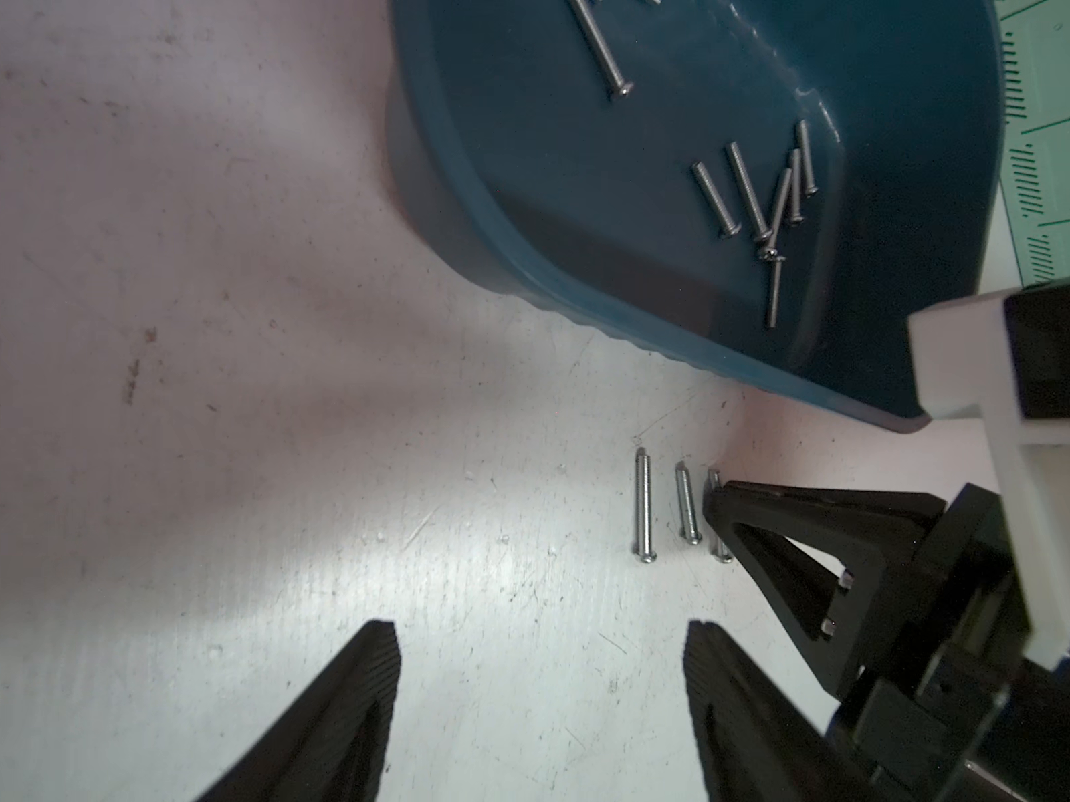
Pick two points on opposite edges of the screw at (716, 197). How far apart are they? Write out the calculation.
Physical span ≈ 3.2 cm
Edge pixels: (700, 161), (733, 235)
Span in pixels = √((733 - 700)² + (235 - 161)²) = 81 px
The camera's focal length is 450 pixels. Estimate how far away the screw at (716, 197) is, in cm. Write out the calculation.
Depth = focal length × physical span / span in pixels = 450 × 3.2 / 81 = 17.8 cm
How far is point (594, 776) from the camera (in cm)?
19.4
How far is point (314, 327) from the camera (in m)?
0.126
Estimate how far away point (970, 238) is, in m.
0.198
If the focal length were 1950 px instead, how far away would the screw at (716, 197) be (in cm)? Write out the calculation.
Depth = focal length × physical span / span in pixels = 1950 × 3.2 / 81 = 77.0 cm
